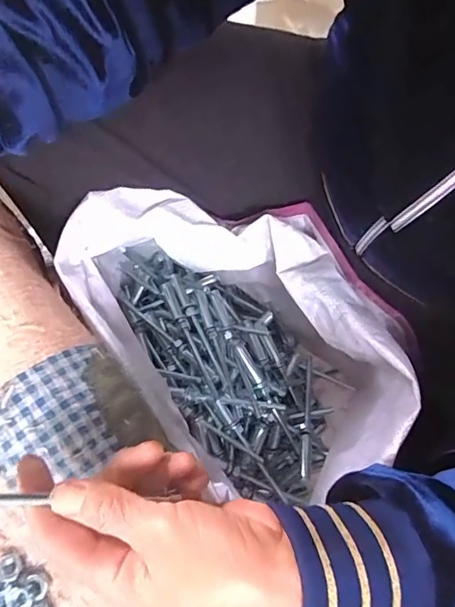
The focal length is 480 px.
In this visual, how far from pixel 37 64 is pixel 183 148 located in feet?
0.498

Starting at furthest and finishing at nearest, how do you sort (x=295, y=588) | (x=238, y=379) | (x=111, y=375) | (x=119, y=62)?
(x=238, y=379)
(x=111, y=375)
(x=119, y=62)
(x=295, y=588)

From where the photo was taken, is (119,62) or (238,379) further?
(238,379)

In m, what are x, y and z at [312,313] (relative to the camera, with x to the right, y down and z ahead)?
(0.070, 0.009, 0.395)

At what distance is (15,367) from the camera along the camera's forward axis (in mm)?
301

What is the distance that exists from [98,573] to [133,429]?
4.22 inches

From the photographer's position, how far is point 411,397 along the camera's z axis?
33.1 cm

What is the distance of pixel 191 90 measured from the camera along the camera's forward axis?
0.382 meters

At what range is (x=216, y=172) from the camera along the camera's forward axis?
420 mm

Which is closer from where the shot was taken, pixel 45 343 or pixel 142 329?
pixel 45 343

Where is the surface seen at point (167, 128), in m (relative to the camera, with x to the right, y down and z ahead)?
(-0.047, -0.136, 0.391)

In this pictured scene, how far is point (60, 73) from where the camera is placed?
0.276 m

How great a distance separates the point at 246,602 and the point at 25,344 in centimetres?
20.3

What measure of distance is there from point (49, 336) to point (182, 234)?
14.4 centimetres

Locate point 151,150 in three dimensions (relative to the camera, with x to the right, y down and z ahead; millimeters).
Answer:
(-60, -121, 395)

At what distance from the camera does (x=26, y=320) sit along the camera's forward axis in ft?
1.038

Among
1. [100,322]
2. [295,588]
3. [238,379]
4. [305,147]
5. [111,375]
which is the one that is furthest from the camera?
[238,379]

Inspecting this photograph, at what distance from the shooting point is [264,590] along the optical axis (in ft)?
0.641

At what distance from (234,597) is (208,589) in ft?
0.038

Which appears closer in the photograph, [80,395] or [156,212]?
[80,395]

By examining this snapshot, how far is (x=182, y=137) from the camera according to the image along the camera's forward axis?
39.9 centimetres

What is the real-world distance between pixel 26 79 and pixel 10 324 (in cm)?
14.4

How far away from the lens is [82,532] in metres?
0.225
